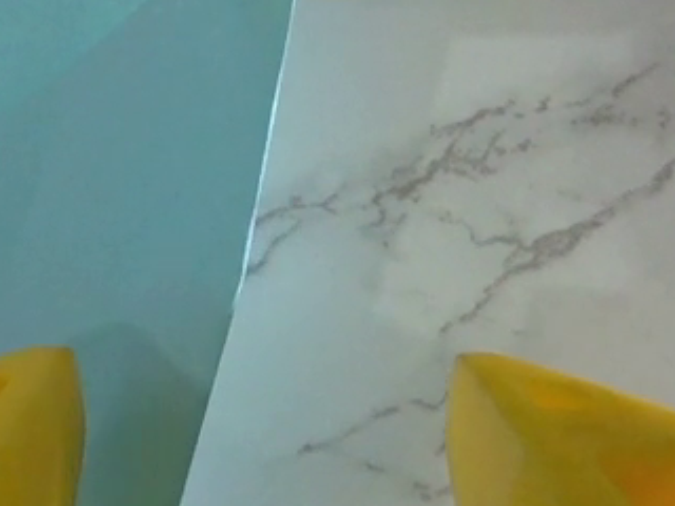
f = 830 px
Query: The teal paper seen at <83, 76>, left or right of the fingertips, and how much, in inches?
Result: Left: 1.3 inches
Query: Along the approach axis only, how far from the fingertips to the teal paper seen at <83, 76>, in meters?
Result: 0.068 meters
